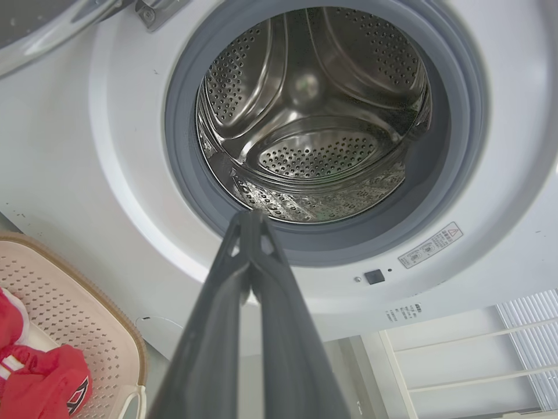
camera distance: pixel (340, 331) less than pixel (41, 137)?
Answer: No
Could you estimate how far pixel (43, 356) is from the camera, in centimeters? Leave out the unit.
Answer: 34.6
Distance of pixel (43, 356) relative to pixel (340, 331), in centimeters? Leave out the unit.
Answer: 41.7
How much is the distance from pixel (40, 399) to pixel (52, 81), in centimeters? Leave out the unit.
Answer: 35.1
